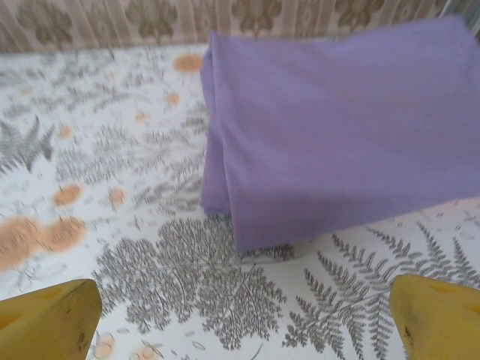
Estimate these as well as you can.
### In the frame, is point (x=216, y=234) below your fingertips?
no

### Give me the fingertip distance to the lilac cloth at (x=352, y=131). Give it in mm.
188 millimetres

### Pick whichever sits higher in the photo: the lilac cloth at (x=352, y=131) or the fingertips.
the lilac cloth at (x=352, y=131)

